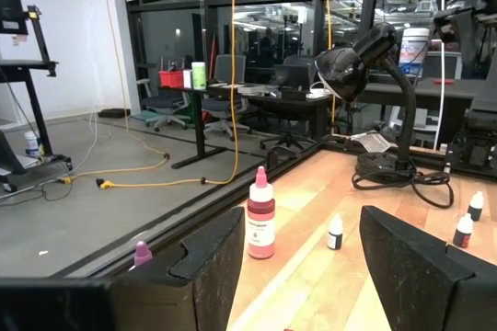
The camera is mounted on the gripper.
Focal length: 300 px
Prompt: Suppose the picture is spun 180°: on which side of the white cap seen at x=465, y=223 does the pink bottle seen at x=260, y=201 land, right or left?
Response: right

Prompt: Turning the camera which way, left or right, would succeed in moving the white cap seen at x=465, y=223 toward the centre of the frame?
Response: right

